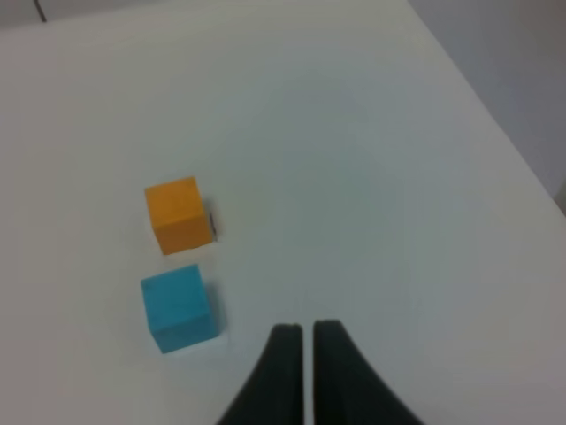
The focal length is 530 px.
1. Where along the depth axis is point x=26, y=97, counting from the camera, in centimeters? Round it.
56 cm.
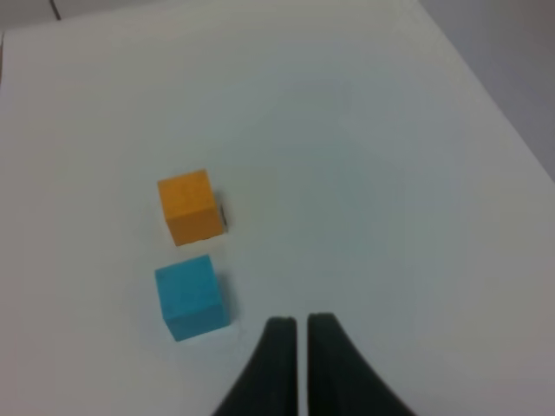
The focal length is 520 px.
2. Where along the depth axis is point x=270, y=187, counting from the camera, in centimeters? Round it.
46 cm.
